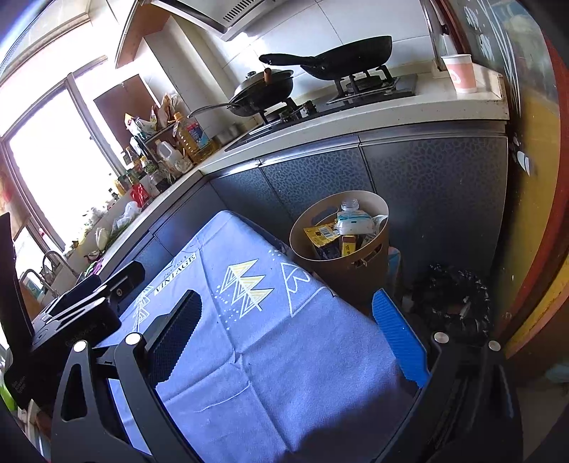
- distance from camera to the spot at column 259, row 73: 663 millimeters
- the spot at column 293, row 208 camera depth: 802 millimeters
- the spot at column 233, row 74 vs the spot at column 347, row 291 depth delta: 622 millimeters
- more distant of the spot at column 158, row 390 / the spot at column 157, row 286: the spot at column 157, row 286
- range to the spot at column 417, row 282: 641 millimeters
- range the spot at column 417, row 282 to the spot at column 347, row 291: 401 millimeters
